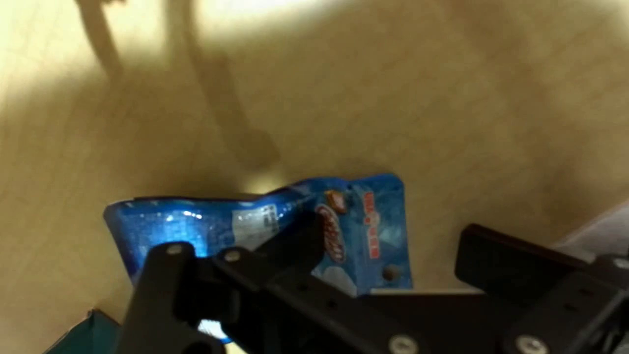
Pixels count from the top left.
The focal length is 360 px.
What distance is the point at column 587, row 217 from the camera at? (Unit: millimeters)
120 mm

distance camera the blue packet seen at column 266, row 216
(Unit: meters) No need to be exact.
0.13 m

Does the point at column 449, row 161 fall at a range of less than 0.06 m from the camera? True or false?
false

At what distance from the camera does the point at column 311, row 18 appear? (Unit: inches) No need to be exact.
5 in

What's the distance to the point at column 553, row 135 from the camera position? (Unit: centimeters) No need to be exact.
11 cm

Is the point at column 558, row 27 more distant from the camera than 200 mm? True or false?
false

